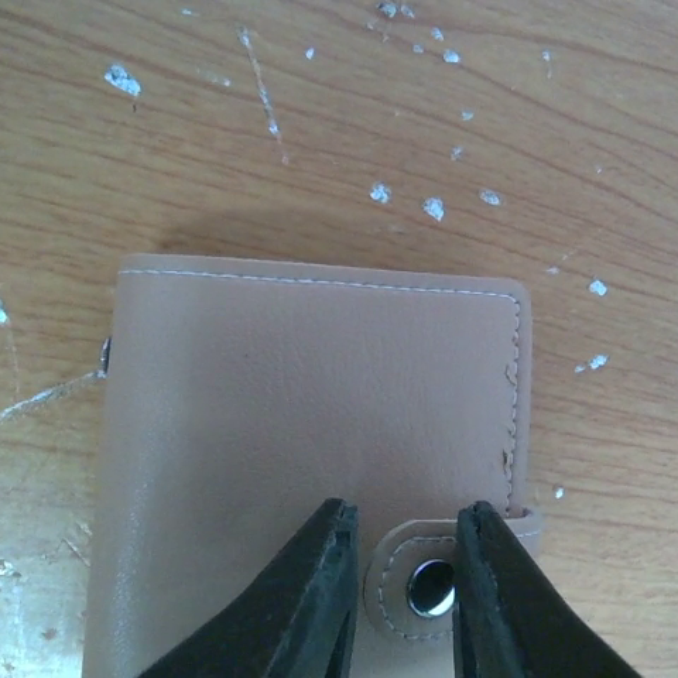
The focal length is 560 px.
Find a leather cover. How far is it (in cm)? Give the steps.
Position in the image: (273, 387)
Edges: (99, 464), (524, 493)
Size in the image = √((524 − 99)² + (493 − 464)²) = 426 px
True size ≈ 7.4 cm
Distance from the camera = focal length × true size ÷ size in the image = 560 × 7.4 ÷ 426 = 9.7 cm
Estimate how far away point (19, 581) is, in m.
0.097
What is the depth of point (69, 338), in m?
0.099
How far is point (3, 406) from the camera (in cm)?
9.6
